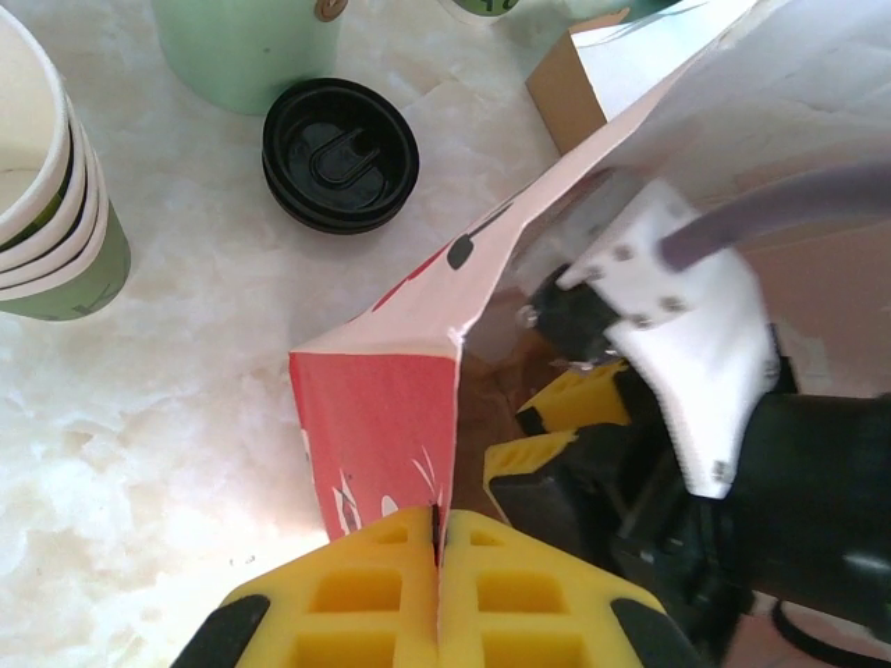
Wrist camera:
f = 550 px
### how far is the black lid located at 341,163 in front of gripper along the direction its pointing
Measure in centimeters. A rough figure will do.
I'd say 27cm.

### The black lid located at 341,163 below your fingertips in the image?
No.

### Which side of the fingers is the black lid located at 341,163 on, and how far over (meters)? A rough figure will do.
Roughly 0.06m to the left.

